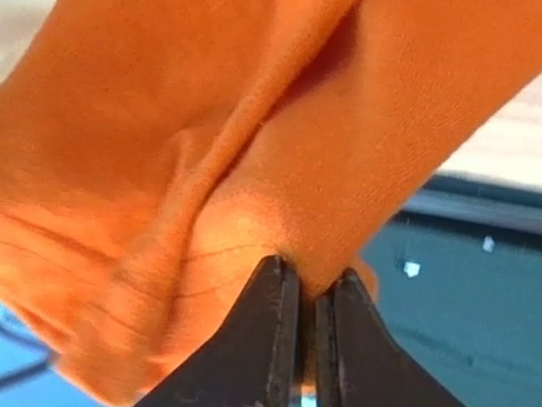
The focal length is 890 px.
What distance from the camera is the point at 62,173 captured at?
211mm

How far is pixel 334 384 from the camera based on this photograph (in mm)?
91

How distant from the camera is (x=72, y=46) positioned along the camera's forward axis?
0.229 metres

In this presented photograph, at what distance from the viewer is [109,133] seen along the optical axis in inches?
8.65

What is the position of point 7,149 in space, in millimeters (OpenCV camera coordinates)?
(-61, -13, 210)

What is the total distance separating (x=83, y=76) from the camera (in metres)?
0.226

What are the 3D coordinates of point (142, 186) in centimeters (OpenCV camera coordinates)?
(-3.0, -0.4, 21.2)

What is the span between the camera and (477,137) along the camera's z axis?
11.17 inches

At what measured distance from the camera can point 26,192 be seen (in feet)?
0.684

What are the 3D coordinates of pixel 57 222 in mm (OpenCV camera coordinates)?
(-49, 4, 209)

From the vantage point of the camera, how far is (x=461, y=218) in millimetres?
310

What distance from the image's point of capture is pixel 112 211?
209 millimetres
